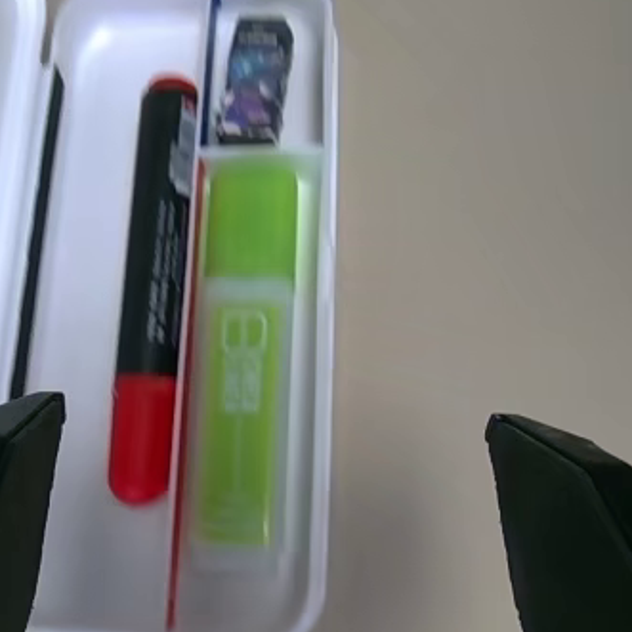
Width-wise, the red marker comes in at 1.6 centimetres.
